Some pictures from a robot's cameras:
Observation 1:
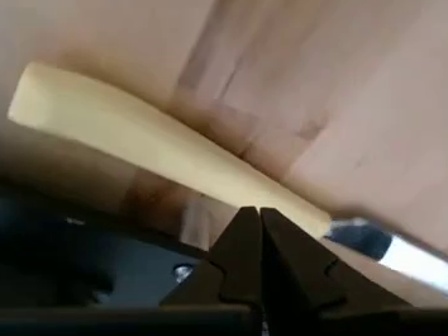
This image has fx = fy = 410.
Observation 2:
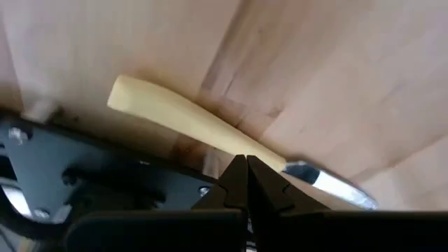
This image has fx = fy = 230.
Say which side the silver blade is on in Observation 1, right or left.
Right
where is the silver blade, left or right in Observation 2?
Right
